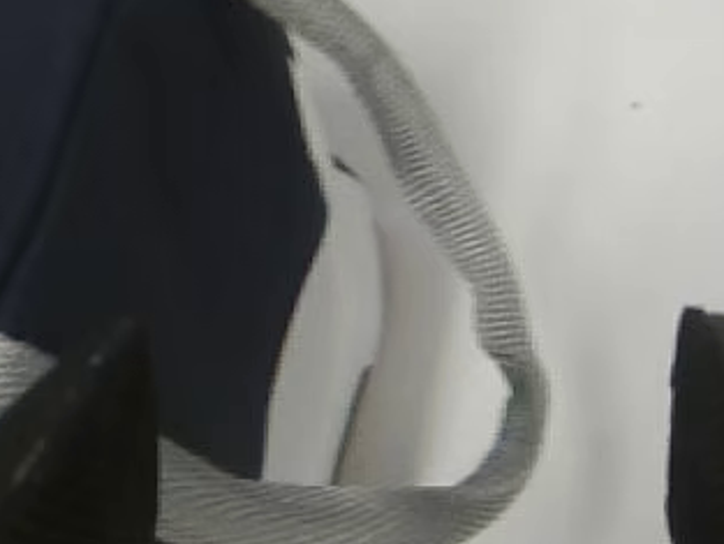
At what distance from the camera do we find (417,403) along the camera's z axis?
15.69 inches

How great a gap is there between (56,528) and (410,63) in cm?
42.1

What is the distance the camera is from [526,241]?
0.429 m

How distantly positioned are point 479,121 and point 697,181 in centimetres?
9.4

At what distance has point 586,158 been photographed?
446 mm

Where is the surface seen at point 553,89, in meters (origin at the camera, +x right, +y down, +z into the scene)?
(0.081, -0.077, 0.470)

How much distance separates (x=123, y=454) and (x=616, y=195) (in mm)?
346

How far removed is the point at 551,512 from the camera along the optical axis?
0.366 meters

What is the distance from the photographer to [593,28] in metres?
0.485

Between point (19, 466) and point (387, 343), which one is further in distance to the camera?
point (387, 343)

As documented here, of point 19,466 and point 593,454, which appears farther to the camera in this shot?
point 593,454

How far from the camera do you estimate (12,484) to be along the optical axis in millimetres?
89

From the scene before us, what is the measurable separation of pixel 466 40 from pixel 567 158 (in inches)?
3.36

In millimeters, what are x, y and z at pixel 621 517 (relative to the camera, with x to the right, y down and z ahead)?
(81, 76, 361)

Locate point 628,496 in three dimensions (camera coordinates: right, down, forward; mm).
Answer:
(84, 70, 364)

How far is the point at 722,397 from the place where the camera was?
103 mm

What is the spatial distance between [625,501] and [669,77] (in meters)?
0.186

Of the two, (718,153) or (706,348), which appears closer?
(706,348)

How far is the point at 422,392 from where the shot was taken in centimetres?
40.0

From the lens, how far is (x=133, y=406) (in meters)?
0.113

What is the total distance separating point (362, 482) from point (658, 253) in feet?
0.442
